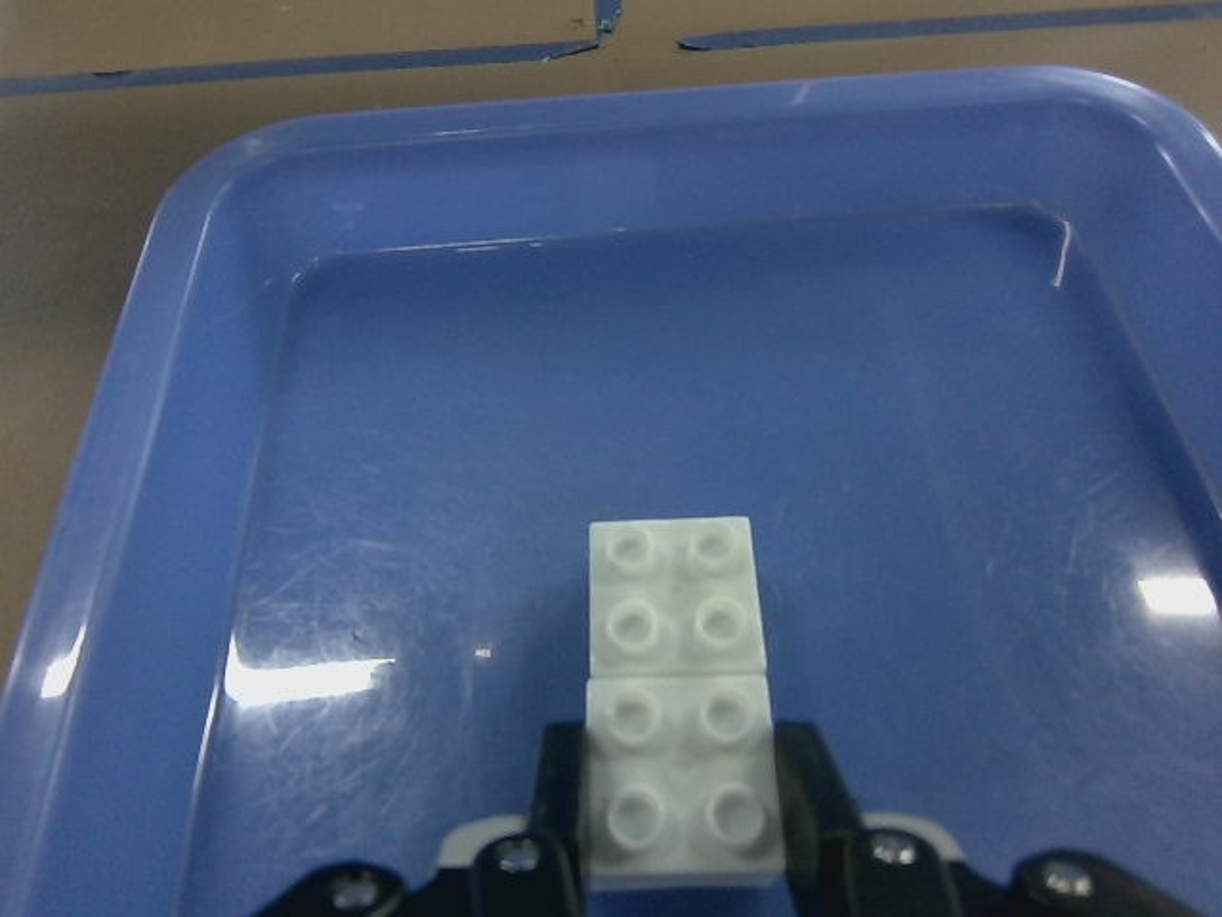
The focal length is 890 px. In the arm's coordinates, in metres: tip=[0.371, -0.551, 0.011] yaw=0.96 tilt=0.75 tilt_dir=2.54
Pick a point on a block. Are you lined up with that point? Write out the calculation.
Block: pixel (673, 581)
Going straight down, the gripper lands at: (680, 778)
Error right in the picture: about 0.000 m
Error up in the picture: about 0.033 m
Picture right, in the arm's axes = (cos(yaw), sin(yaw)) = (cos(0.96), sin(0.96)) = (0.574, 0.819)
Picture up, in the arm's axes = (-sin(yaw), cos(yaw)) = (-0.819, 0.574)
Move = error right * picture right + error up * picture up = 0.000 * (0.574, 0.819) + 0.033 * (-0.819, 0.574) = (-0.027, 0.019) m
New position = tip + move = (0.371, -0.551) + (-0.027, 0.019) = (0.344, -0.532) m
Distance to move = sqrt((-0.027)^2 + 0.019^2) = 0.033 m
Lined up (within 0.02 m)? 0.033 >= 0.02, so no
